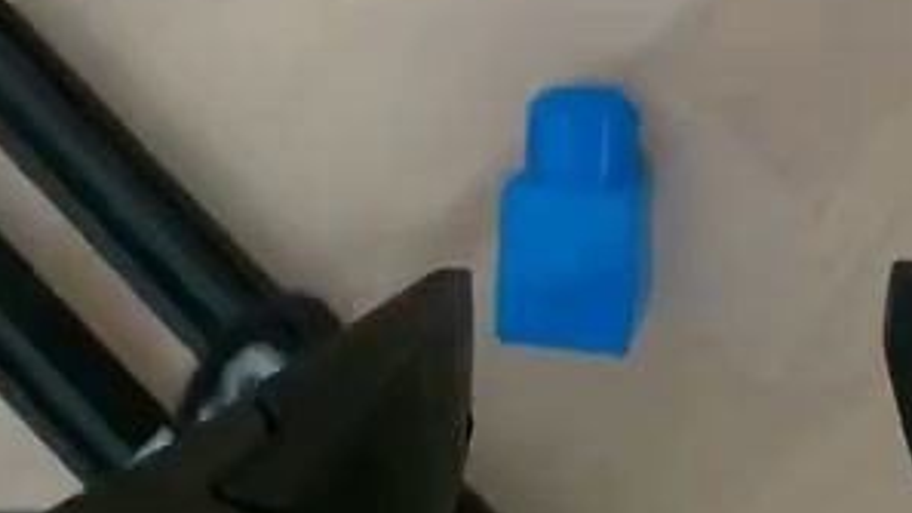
please estimate depth for the blue brick
Use meters. Answer: roughly 0.23 metres
Wider than 0.014 metres? I mean the blue brick. Answer: yes
What is the real-world size of the blue brick at its longest? Use meters. Answer: roughly 0.06 metres
